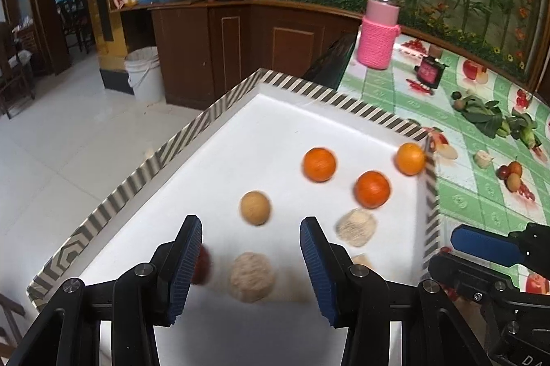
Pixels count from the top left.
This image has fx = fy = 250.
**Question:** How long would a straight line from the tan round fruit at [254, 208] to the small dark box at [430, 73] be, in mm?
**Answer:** ~494 mm.

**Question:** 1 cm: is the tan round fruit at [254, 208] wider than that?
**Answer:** Yes.

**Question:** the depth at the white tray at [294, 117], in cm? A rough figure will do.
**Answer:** ~29 cm.

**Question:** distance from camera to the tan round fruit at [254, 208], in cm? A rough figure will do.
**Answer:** ~18 cm.

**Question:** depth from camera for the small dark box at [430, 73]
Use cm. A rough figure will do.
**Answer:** ~41 cm.

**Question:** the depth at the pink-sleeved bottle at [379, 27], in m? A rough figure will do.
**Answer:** ~0.39 m.

